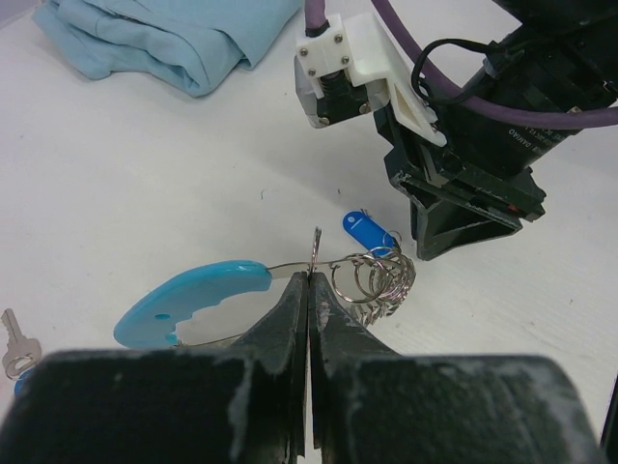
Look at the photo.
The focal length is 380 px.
**Question:** Which direction, right or left in the image, do you nudge the blue-tagged key at (359, 224) to move it nearer the pinched key at (22, 355)?
**Answer:** Left

**Question:** If you pan a magnifier downward starting at the photo's top edge, which of the pinched key at (22, 355) or the blue-tagged key at (359, 224) does it pass over first?
**Answer:** The blue-tagged key

**Question:** If an object sitting exactly at the photo's centre swapped places with the cloth at (187, 43), which way would the cloth at (187, 43) move, left or right?
**Answer:** Right

